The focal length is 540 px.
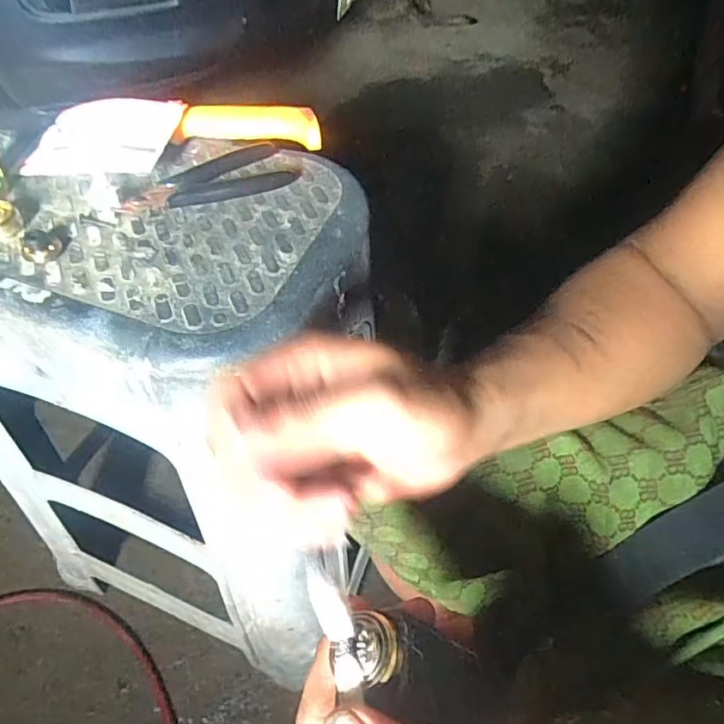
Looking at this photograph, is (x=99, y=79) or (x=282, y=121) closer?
(x=282, y=121)

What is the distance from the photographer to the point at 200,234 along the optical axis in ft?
1.19

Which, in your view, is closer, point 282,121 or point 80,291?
point 80,291

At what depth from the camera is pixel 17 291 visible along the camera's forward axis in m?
0.32

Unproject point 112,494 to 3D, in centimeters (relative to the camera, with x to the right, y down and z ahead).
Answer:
(-24.0, 12.6, 50.1)

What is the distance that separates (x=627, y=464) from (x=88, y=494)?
0.47m

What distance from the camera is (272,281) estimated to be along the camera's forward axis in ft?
1.11

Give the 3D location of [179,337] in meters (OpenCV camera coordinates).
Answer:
(-0.105, -0.014, 0.304)

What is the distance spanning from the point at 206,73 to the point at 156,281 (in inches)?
30.84

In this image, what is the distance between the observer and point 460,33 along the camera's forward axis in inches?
78.28

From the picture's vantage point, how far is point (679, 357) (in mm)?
339

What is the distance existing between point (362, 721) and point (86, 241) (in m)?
0.33

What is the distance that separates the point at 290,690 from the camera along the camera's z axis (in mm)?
686

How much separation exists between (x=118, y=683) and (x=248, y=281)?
2.107 feet

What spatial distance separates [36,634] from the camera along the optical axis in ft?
2.32

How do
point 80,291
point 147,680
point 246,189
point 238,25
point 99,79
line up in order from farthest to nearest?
point 238,25, point 99,79, point 147,680, point 246,189, point 80,291

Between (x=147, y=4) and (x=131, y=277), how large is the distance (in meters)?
0.65

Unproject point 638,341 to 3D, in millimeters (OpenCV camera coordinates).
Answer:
(158, -12, 322)

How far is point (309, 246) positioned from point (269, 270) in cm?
3.5

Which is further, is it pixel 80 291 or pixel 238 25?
pixel 238 25

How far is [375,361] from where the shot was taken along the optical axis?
0.22 meters

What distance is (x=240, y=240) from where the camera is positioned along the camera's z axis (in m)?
0.36

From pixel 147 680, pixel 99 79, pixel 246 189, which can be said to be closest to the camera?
pixel 246 189
